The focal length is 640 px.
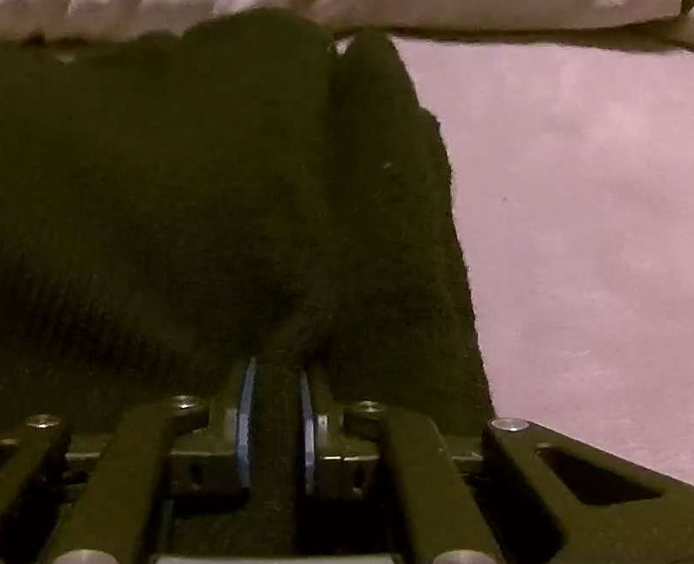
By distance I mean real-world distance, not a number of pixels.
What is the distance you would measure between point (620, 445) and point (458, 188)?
145 mm

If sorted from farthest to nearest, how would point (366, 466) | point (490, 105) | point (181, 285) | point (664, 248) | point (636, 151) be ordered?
point (490, 105) → point (636, 151) → point (664, 248) → point (181, 285) → point (366, 466)

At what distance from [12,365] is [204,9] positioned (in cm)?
34.9

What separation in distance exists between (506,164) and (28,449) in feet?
0.896

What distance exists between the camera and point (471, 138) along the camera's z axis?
0.325 m

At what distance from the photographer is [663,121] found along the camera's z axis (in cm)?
35.0

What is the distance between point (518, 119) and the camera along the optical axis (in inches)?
13.59

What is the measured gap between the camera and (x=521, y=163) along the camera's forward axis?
0.307 m

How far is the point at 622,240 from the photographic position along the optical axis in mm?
263

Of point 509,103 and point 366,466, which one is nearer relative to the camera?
point 366,466

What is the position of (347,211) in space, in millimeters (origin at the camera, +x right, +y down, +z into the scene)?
(0, -19, 174)

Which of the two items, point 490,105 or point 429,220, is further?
point 490,105

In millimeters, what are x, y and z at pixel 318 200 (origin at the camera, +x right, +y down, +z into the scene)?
(-8, -22, 175)

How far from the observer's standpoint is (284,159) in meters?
0.179

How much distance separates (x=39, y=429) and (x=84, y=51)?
42.3 cm

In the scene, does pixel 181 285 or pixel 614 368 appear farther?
pixel 614 368

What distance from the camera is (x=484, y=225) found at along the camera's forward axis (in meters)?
0.268

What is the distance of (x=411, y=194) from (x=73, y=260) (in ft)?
0.301

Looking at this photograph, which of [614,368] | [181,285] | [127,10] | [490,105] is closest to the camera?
[181,285]

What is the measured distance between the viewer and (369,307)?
0.155 m

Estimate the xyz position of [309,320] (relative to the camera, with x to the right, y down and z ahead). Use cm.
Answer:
(-0.9, 0.9, 15.0)

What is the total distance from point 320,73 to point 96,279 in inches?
4.57

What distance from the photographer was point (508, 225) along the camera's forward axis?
270 mm
